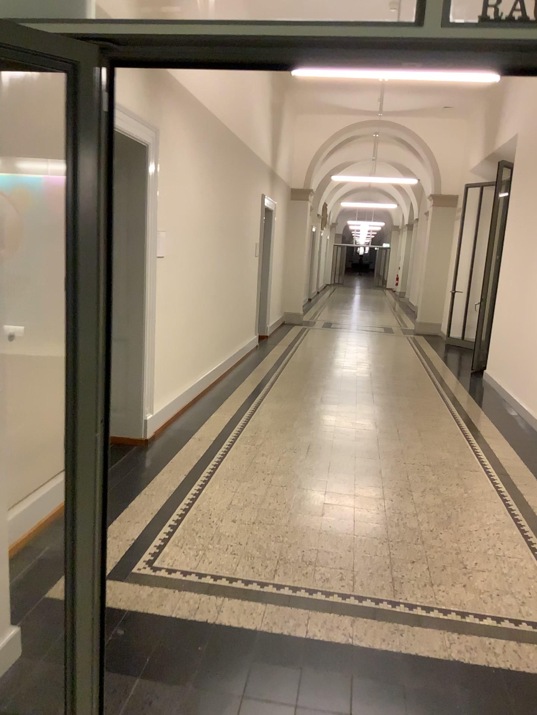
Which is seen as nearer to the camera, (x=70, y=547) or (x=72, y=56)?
(x=72, y=56)

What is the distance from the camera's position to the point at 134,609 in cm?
266

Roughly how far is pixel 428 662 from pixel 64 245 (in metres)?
2.15

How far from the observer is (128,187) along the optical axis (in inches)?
182

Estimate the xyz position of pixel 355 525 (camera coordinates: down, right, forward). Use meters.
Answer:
(1.07, 0.54, 3.63)

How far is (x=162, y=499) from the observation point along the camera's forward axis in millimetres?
3777

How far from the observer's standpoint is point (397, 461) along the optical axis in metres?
4.74

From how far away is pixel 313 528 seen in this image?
356 cm

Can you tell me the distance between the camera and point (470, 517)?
3.83 metres

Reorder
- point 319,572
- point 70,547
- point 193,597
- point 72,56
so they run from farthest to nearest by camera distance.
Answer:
point 319,572
point 193,597
point 70,547
point 72,56

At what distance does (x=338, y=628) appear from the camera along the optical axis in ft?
8.56

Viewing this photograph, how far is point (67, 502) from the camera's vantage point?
63.0 inches

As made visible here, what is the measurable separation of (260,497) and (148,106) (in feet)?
9.66

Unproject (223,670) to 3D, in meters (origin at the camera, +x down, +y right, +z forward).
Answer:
(1.25, -0.17, 2.31)

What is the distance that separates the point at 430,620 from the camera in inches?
107

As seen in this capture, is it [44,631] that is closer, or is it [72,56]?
[72,56]

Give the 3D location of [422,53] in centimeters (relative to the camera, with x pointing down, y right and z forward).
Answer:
(-71, 37, 141)

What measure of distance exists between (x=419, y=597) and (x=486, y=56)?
2.42 metres

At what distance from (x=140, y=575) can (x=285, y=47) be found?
2452mm

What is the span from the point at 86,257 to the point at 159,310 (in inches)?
127

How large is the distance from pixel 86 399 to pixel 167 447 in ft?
10.4

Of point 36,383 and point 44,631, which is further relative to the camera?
point 44,631

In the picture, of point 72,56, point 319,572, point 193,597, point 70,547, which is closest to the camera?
point 72,56
